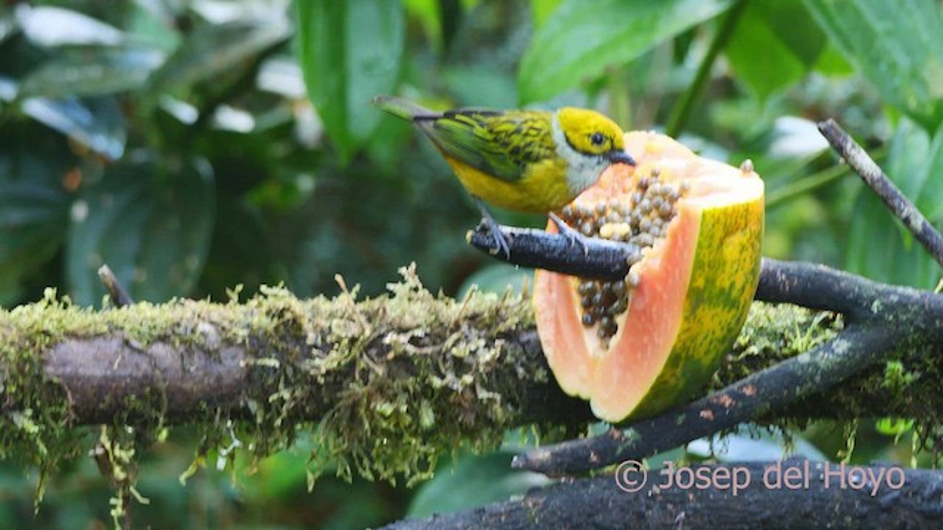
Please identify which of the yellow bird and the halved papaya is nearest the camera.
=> The halved papaya.
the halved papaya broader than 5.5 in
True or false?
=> False.
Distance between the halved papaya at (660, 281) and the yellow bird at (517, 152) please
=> ~6 in.
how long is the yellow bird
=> ~5 in.
